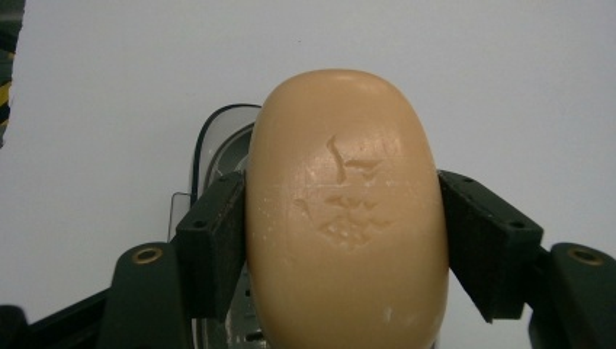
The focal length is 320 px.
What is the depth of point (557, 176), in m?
0.21
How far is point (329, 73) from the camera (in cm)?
9.6
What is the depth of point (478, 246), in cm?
7.6
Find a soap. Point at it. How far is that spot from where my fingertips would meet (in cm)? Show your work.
Where the fingertips would meet: at (335, 195), depth ≈ 11.4 cm
Soap: at (347, 236), depth ≈ 7.7 cm
Ahead = object depth − fingertip depth = 7.7 − 11.4 = -3.7 cm
Right of the fingertips ≈ 0.0 cm
Down from the fingertips ≈ 0.8 cm
Distance = √(ahead² + right² + down²) = √((-3.7)² + 0.0² + 0.8²) = 3.8 cm
